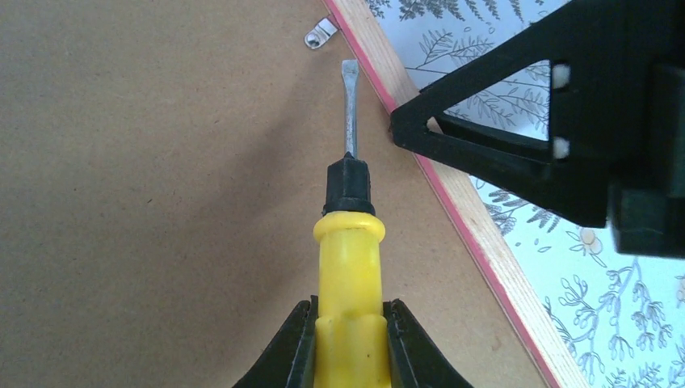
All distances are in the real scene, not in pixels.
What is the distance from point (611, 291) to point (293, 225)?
183 millimetres

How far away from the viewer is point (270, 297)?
0.126 m

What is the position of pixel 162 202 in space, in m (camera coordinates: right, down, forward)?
(-0.062, 0.003, 0.120)

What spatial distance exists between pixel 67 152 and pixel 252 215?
0.206ft

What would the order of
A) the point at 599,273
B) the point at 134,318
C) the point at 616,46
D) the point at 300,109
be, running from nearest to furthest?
the point at 616,46 < the point at 134,318 < the point at 300,109 < the point at 599,273

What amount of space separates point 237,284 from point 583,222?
0.374ft

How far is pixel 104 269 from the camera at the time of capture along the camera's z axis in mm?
111

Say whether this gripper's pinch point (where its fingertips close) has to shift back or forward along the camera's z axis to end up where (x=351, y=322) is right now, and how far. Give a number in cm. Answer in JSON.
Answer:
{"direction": "back", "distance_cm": 2.0}

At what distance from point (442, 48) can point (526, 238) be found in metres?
0.109

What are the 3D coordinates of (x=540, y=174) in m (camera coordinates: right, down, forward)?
(0.064, -0.006, 0.114)

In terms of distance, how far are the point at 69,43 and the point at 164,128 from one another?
0.042 metres

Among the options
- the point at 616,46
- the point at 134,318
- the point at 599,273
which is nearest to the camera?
the point at 616,46

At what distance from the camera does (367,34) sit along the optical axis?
5.83 inches

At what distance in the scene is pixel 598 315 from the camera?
7.35 inches

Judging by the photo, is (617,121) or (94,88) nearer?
(617,121)

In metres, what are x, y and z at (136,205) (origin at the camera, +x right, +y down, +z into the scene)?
(-0.070, 0.004, 0.117)

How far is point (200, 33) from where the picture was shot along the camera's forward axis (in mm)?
133

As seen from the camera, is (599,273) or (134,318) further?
(599,273)

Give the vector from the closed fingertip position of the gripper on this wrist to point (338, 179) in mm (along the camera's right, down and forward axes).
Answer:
(-3, -38, 2)

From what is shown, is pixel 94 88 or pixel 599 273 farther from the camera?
pixel 599 273

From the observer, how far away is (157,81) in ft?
0.411

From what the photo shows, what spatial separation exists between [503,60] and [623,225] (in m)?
0.056

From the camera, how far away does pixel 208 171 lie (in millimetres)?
126

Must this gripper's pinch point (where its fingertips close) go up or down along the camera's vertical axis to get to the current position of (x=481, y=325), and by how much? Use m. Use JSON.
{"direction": "down", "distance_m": 0.023}

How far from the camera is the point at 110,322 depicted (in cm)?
11.0

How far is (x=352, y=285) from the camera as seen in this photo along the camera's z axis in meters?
0.080

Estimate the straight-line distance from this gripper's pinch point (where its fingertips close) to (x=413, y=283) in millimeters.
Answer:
56
